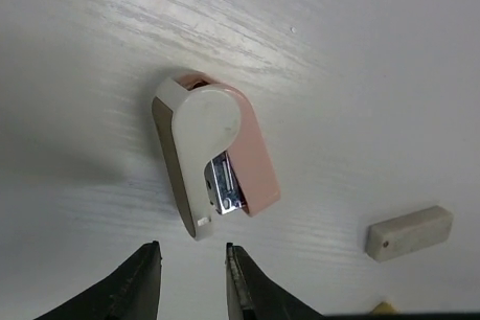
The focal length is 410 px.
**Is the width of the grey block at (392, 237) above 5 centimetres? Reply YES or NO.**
NO

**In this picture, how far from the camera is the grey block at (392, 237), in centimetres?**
The grey block at (392, 237) sits about 23.5 centimetres away.

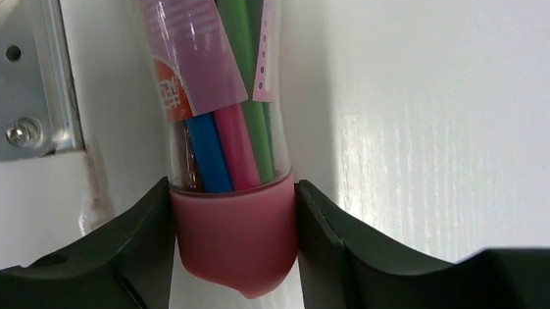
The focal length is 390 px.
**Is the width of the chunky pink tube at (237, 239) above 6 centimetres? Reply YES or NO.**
NO

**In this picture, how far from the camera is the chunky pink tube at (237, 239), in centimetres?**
The chunky pink tube at (237, 239) sits about 11.4 centimetres away.

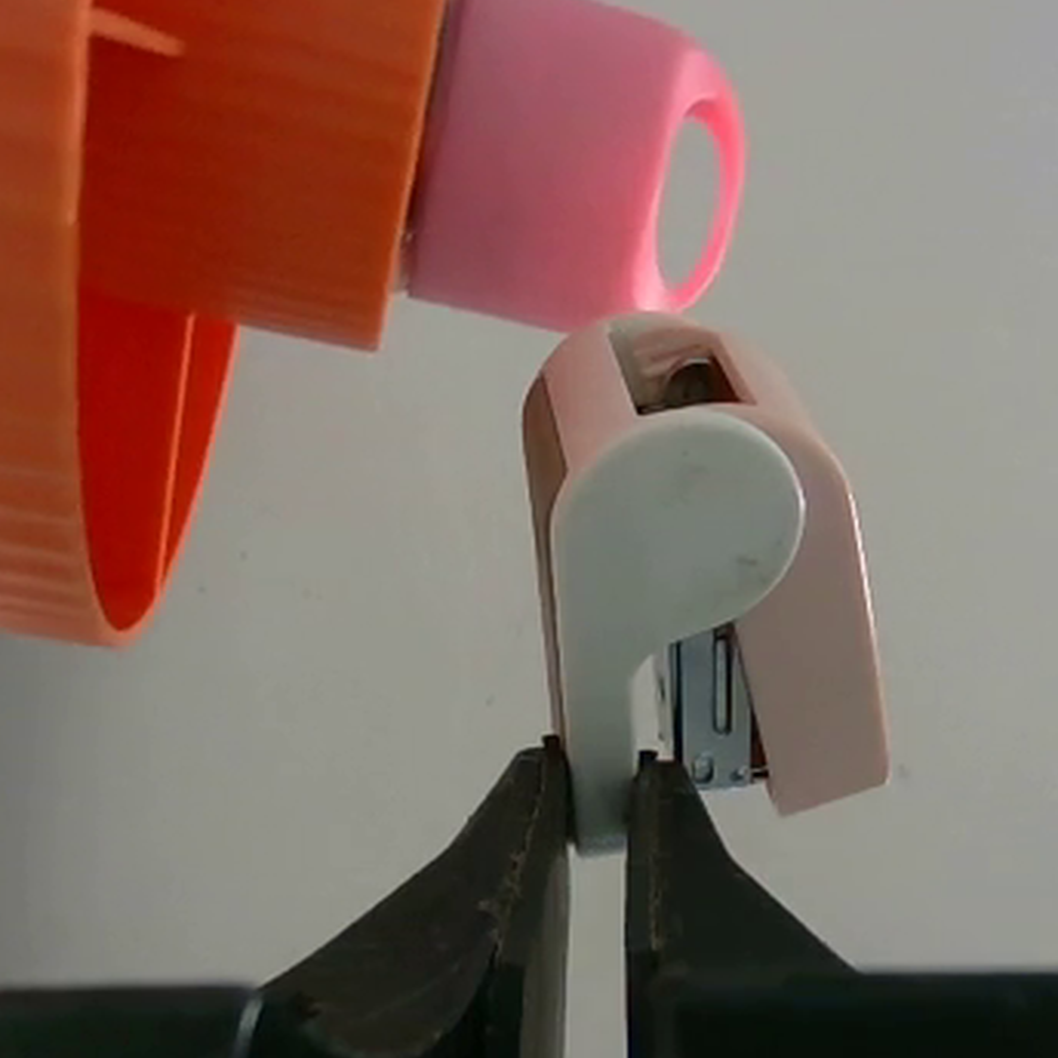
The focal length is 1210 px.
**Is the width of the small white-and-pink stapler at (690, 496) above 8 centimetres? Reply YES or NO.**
NO

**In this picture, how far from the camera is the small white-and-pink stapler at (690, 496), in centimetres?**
The small white-and-pink stapler at (690, 496) sits about 12.1 centimetres away.

